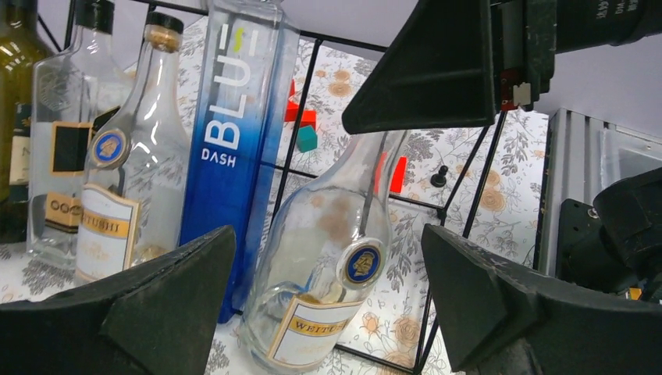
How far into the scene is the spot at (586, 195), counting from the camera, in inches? About 18.3 inches.
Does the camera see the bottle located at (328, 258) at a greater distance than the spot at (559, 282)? yes
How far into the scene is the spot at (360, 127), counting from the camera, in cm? I'd estimate 18.6 centimetres.
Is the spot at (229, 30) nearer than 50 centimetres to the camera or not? yes
